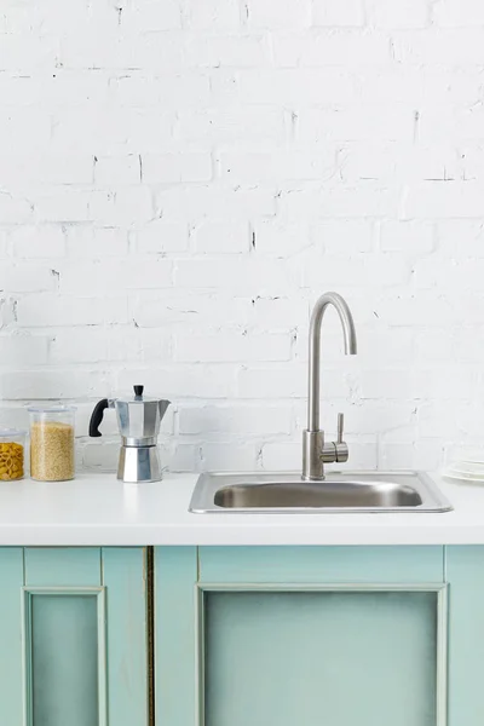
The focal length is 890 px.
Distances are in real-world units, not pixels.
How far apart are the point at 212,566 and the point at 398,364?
0.78 meters

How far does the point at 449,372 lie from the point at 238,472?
1.85 ft

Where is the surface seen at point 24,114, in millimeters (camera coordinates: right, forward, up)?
(-522, 2137, 598)

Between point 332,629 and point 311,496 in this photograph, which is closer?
point 332,629

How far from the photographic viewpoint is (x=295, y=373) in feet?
7.07

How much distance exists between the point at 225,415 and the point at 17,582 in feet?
2.33

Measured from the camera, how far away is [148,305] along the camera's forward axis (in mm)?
2154

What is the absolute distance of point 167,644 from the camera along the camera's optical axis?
5.28 feet

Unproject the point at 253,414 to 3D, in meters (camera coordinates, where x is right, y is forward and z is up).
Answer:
(0.03, 2.16, -0.13)

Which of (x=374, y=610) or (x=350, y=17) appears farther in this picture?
(x=350, y=17)

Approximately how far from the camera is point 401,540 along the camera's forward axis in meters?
1.60

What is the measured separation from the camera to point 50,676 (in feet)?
5.37

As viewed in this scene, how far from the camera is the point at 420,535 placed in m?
1.60

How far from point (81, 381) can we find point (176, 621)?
75cm

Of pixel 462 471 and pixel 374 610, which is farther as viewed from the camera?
pixel 462 471

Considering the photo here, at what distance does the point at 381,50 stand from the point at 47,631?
150cm

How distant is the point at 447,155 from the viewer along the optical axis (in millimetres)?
2117

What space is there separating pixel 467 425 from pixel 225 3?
1.17m

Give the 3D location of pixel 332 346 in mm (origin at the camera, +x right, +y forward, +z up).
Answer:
(218, 2150, 40)

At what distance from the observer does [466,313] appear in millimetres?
2135

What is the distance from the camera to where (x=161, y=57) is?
2.13 m
